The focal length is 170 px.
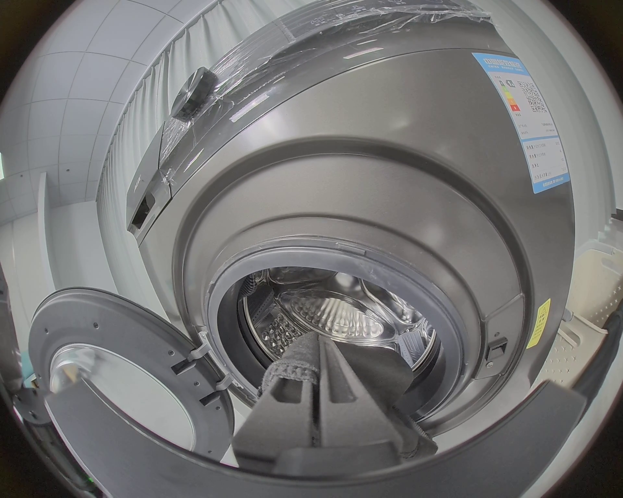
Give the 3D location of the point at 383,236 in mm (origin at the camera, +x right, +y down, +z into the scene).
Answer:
(50, -8, 114)

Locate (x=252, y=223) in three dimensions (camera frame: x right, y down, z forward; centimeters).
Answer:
(-5.3, -2.3, 14.5)

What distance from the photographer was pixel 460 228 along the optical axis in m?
0.09

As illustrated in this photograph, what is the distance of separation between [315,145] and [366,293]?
0.41m

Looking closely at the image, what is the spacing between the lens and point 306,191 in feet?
0.40

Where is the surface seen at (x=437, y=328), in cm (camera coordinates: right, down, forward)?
(10.2, 6.5, 10.9)

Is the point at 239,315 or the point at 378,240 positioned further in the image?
the point at 239,315

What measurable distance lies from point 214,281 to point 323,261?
13.3 cm

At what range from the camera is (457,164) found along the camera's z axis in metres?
0.08

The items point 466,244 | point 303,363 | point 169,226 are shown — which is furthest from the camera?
point 169,226

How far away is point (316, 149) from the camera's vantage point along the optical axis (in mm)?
105

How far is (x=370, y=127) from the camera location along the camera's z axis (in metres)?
0.09

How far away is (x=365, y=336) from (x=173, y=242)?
52.2 cm

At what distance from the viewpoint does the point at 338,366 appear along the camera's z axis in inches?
2.56

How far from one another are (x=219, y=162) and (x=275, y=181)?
0.186 ft

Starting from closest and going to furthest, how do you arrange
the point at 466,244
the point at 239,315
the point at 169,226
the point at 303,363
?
the point at 303,363, the point at 466,244, the point at 169,226, the point at 239,315

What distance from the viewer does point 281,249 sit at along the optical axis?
13.5 centimetres

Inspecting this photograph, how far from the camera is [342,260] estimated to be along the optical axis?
0.394ft

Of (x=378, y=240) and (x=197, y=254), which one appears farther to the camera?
(x=197, y=254)

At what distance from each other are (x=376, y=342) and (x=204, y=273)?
1.644 feet

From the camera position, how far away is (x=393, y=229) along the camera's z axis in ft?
0.36

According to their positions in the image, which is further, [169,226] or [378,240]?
[169,226]

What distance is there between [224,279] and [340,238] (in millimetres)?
129
